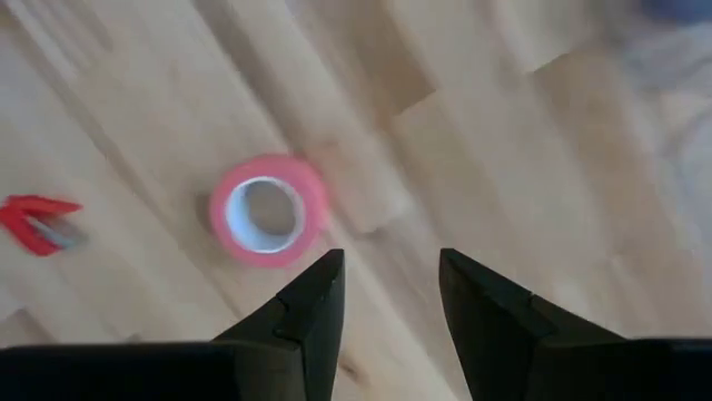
Compute the depth of pixel (111,281) in camera coordinates.
=> 242 mm
How far would I have to move to get from pixel (111,281) to pixel (669,232) in a straight line?
=> 354 mm
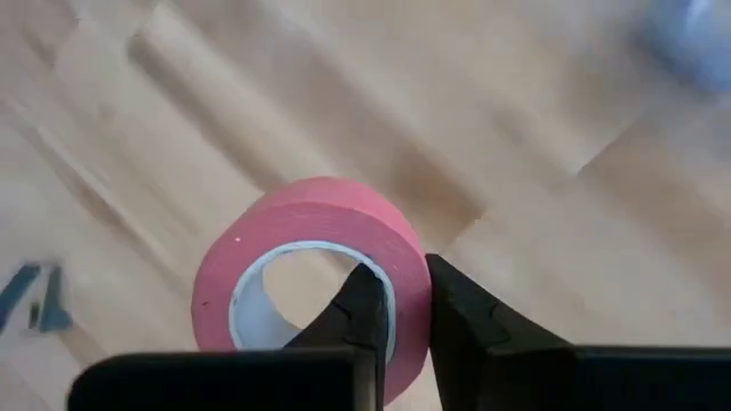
Compute the depth of pixel (183,26) in camera coordinates.
=> 228 mm
How far would I have to move to get from pixel (711,101) to pixel (105,24) in a straight line?
=> 350 mm
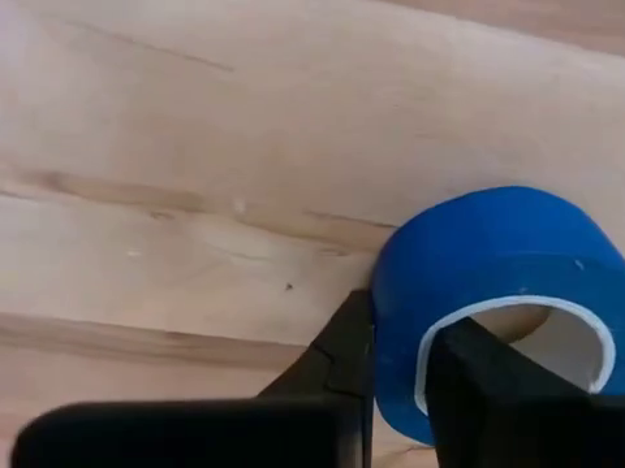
Compute the depth of pixel (522,57) in camera coordinates.
=> 85 mm
How far would I have to move to get from pixel (524,333) to pixel (258,320) in a straight line?
=> 79 mm
